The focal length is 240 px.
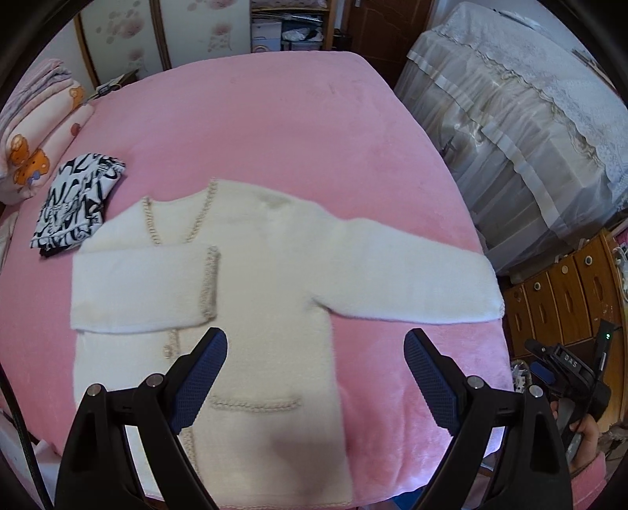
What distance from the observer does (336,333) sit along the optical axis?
0.377m

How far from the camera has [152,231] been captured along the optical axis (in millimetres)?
417

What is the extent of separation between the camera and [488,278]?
0.419 metres

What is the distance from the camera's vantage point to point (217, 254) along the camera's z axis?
410mm

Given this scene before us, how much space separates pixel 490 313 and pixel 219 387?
0.526 metres

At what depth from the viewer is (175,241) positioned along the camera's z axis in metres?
0.417

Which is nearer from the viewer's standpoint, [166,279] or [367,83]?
[166,279]

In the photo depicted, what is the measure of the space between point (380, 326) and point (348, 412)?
15.2 cm

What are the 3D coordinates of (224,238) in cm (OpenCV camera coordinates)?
(-16.2, -5.0, 42.3)

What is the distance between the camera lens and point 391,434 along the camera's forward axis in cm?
31.4

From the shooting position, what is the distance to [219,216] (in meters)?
0.438

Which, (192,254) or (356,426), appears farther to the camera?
(192,254)

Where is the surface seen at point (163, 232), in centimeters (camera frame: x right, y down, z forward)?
(-30.4, -6.9, 42.4)

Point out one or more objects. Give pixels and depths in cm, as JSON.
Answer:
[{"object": "bed", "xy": [275, 130], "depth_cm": 57.5}, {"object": "cardigan", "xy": [255, 283], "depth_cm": 39.6}]

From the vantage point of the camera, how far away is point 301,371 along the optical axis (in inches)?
13.62

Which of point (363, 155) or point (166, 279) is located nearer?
point (166, 279)

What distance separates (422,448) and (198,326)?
44.4 centimetres

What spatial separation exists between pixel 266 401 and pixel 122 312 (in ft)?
1.035
